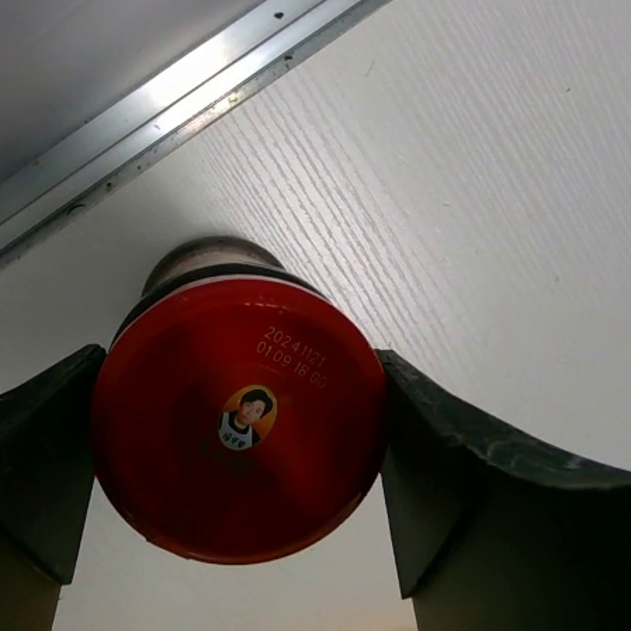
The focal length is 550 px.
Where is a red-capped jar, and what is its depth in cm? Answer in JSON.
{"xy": [238, 434], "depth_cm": 12.1}
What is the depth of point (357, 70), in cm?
23.7
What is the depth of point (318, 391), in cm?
12.3
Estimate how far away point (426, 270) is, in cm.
25.7
